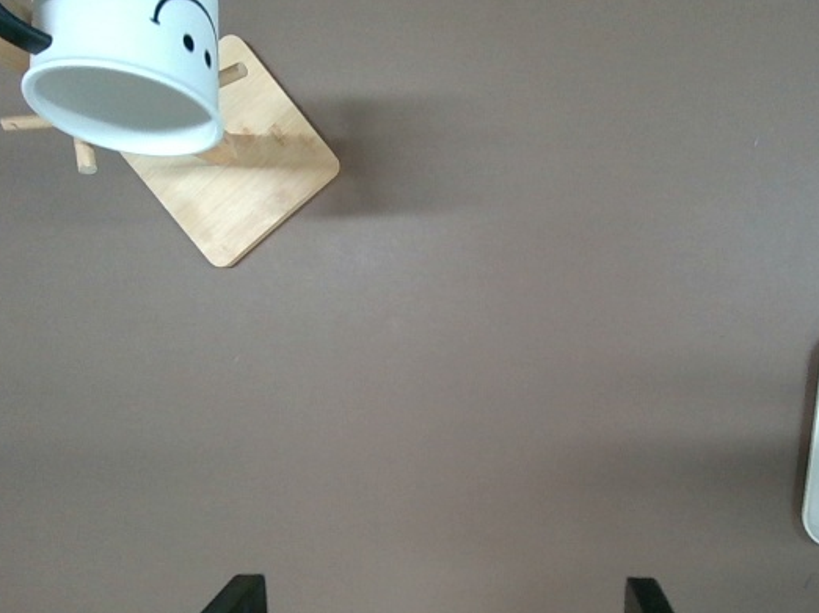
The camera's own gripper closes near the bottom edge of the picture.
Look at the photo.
Q1. Can you confirm the black handle at (16, 32) lies to the right of the end effector?
A. No
B. Yes
A1. A

Q2. In the photo, does the white cup at (121, 76) appear to the left of the hand?
A. No
B. Yes
A2. B

Q3. vertical gripper-frame offset to the black handle at (16, 32)?
A. 21 cm up
B. 21 cm down
A3. A

